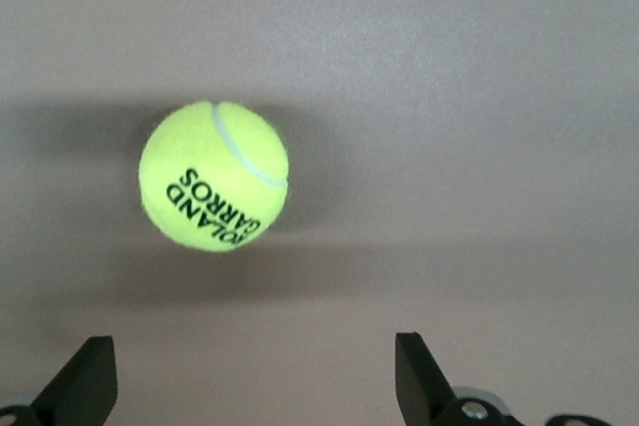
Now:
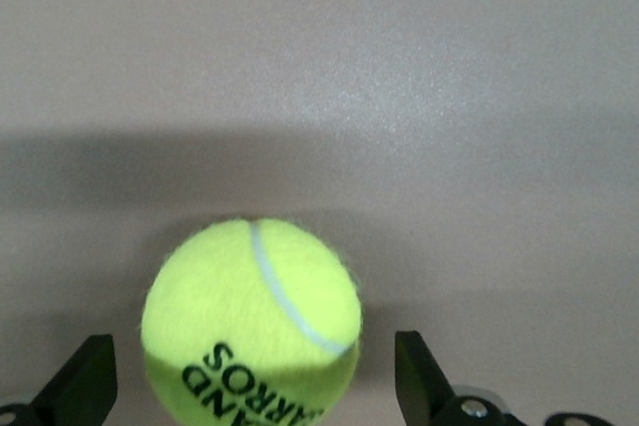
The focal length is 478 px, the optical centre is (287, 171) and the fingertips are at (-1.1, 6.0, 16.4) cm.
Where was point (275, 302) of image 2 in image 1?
[226, 145]
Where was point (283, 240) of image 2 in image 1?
[234, 111]
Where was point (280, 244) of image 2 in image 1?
[231, 113]
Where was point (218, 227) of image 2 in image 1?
[190, 103]
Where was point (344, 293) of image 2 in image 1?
[274, 146]
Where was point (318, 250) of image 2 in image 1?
[257, 120]
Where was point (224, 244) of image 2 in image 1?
[193, 112]
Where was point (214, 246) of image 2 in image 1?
[187, 114]
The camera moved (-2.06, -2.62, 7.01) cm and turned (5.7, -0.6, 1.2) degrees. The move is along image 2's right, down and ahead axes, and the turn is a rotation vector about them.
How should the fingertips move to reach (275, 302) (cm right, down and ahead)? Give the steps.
Match in image 1: (226, 145)
Lens distortion: small
With the camera's turn undone = (226, 145) rotated by (-5.7, 0.6, -1.2) degrees = (231, 194)
Parallax in y = 194 - 302 = -108 px
Pixels from centre = 194 - 171 = 23 px
Depth = (focal length * move down - pixels from centre * move ahead) / parallax = (478 * (-2.62) - 23 * 7.01) / (-108) = (-1252.36 - 161.23) / (-108) = -1413.59 / (-108) = 13.1 cm
Right of the camera = (x - centre x) * depth / focal length = (275 - 287) * 13.1 / 478 = -0.3 cm
Down from the camera = (y - centre y) * depth / focal length = (302 - 171) * 13.1 / 478 = 3.6 cm
From the fingertips = (right, down, depth) - fingertips = (-0.3, 3.6, 13.1) - (-1.1, 6.0, 16.4) = (0.8, -2.4, -3.3) cm
Would closing now pinch that exact spot? no
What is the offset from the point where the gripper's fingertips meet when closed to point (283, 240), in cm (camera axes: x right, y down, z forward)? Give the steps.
Match in image 1: (234, 111)
Lens distortion: small
With the camera's turn undone = (234, 111) rotated by (-5.7, 0.6, -1.2) degrees = (239, 160)
Parallax in y = 160 - 240 = -80 px
Pixels from centre = 160 - 171 = -11 px
Depth = (focal length * move down - pixels from centre * move ahead) / parallax = (478 * (-2.62) - (-11) * 7.01) / (-80) = (-1252.36 - (-77.11)) / (-80) = -1175.25 / (-80) = 14.7 cm
Right of the camera = (x - centre x) * depth / focal length = (283 - 287) * 14.7 / 478 = -0.1 cm
Down from the camera = (y - centre y) * depth / focal length = (240 - 171) * 14.7 / 478 = 2.1 cm
From the fingertips = (right, down, depth) - fingertips = (-0.1, 2.1, 14.7) - (-1.1, 6.0, 16.4) = (1.0, -3.9, -1.7) cm
Would closing now pinch that exact spot? no
